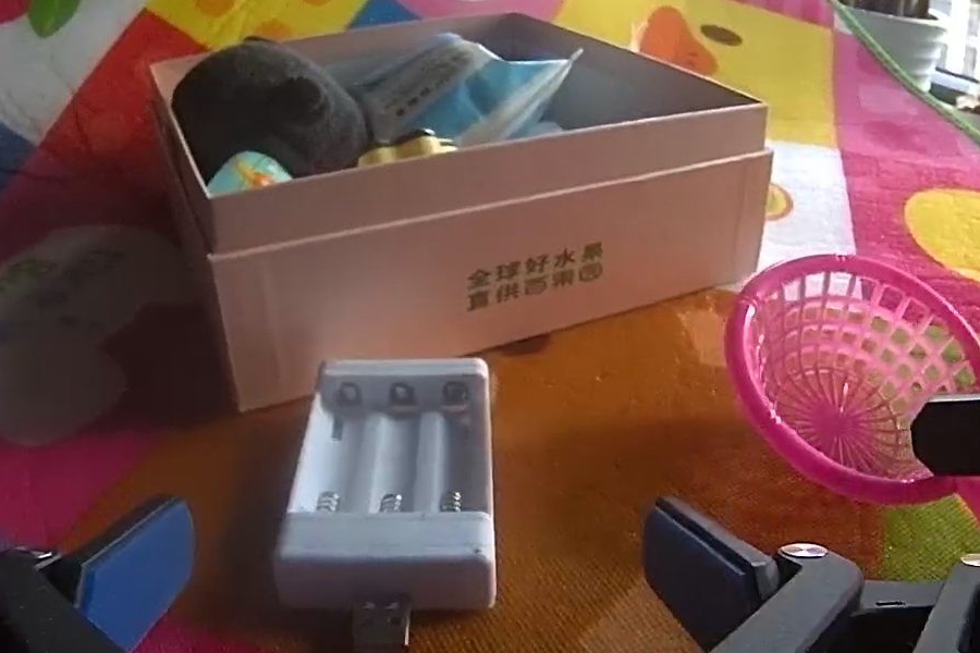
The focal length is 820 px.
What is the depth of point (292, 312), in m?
0.229
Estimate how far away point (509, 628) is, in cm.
17.1
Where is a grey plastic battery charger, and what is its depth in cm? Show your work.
Location: (394, 479)
Endpoints: (284, 508), (493, 504)
Size in pixels = sqrt((493 - 284)**2 + (508 - 504)**2) = 209 px
True size ~ 4.9 cm
Depth = focal length * true size / size in pixels = 820 * 4.9 / 209 = 19.2 cm
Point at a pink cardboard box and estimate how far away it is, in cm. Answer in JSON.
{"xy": [486, 265], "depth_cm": 24.7}
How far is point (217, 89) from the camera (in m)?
0.292
